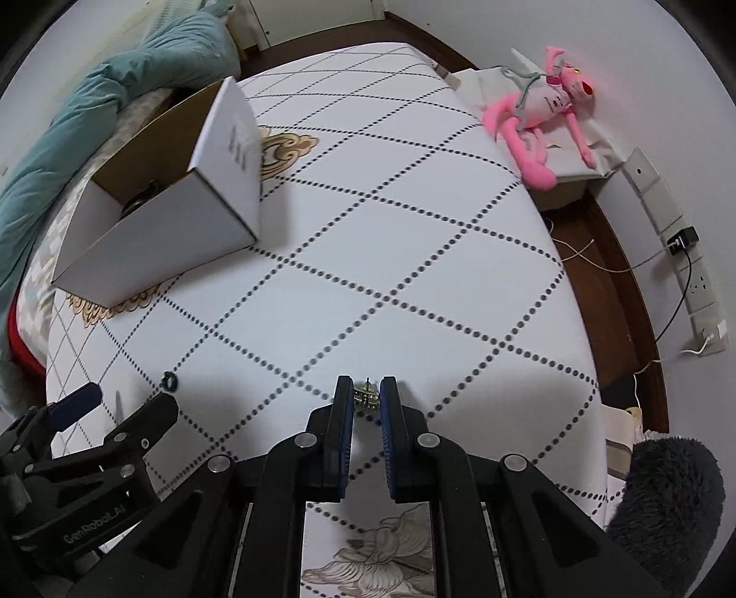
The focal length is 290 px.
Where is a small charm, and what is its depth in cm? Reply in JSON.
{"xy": [366, 393], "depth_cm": 12.8}
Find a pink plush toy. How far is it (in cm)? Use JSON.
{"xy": [537, 104], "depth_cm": 41.0}
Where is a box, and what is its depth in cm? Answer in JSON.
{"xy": [200, 150], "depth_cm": 10.2}
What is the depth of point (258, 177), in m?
0.18
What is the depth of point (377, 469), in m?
0.12
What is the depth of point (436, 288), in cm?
14.0
